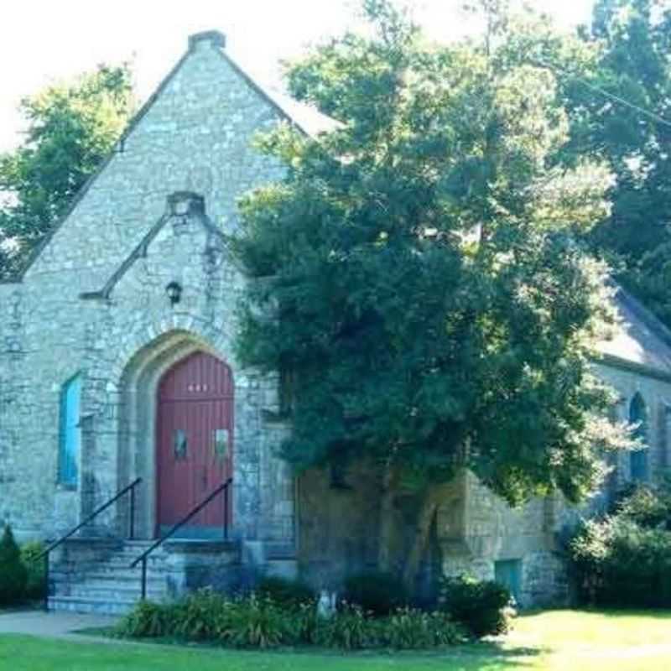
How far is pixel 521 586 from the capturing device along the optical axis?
25891 mm

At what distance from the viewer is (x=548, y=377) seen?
19203 mm

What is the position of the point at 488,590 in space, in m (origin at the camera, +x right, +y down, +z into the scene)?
(2.29, 3.82, 19.73)

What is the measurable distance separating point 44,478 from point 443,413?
40.7 ft

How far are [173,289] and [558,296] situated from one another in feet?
21.8

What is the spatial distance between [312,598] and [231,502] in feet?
11.1

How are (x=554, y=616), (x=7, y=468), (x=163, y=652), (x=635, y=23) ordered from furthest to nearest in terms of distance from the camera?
1. (x=635, y=23)
2. (x=7, y=468)
3. (x=554, y=616)
4. (x=163, y=652)

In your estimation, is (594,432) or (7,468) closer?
(594,432)

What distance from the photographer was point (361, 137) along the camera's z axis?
20.2m

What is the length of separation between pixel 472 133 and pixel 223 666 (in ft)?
28.7

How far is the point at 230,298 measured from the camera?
21.9 meters

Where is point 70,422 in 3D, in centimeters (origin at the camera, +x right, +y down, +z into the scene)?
(-561, 183, 2791)

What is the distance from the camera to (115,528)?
23266 millimetres

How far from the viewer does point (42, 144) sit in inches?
1681

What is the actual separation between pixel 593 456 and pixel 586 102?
87.6 ft

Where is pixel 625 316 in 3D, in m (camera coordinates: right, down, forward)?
(7.96, -0.52, 36.28)

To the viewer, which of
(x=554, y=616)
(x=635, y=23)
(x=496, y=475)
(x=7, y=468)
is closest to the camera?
(x=496, y=475)

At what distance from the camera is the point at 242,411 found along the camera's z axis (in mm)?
21734

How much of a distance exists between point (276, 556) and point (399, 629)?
3217mm

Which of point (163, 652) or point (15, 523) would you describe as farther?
point (15, 523)

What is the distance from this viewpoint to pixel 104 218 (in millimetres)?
28250

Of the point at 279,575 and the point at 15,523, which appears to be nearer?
the point at 279,575

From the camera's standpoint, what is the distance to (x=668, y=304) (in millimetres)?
40594
